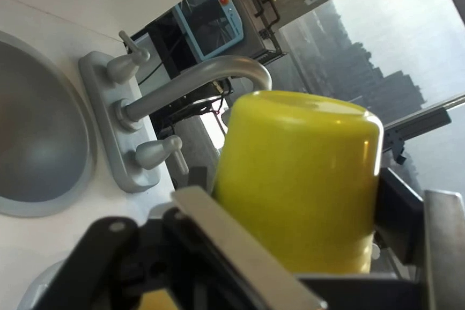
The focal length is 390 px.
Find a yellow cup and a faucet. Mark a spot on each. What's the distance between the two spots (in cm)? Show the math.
Yellow cup: at (299, 177), depth ≈ 12.0 cm
Faucet: at (178, 87), depth ≈ 38.4 cm
Offset in the image plane ≈ 8.5 cm
Depth offset = 38.4 − 12.0 = 26.4 cm
Total distance = √(offset in the image plane² + depth offset²) = √(8.5² + 26.4²) = 27.7 cm
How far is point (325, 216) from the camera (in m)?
0.12
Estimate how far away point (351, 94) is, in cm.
334.0
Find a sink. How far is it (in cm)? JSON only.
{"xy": [0, 125], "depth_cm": 31.3}
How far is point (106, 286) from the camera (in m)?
0.09
